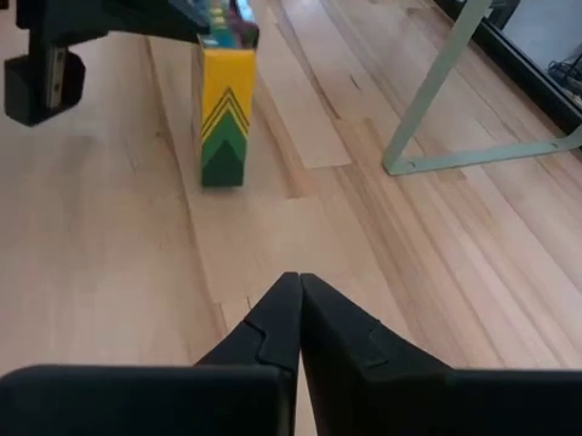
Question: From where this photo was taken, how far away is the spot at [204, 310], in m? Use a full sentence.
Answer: The estimated depth of the spot at [204, 310] from the camera is 0.219 m.

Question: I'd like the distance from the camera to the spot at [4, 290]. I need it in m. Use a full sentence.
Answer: The z-distance from the camera to the spot at [4, 290] is 0.200 m.

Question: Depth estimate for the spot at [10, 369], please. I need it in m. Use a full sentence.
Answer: The depth of the spot at [10, 369] is 0.180 m.

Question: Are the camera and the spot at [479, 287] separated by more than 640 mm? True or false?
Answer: false

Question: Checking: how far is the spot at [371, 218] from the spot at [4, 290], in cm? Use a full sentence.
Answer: Going straight from the spot at [371, 218] to the spot at [4, 290] covers 23.3 cm.

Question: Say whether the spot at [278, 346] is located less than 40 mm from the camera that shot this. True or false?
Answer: false

